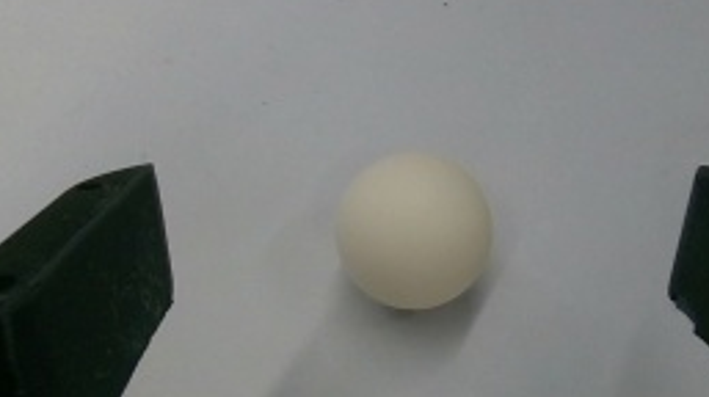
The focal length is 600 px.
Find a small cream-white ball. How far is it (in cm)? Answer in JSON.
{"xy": [415, 227], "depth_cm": 13.7}
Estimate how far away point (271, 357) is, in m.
0.156
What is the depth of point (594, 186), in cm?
19.3
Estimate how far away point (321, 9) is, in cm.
22.6
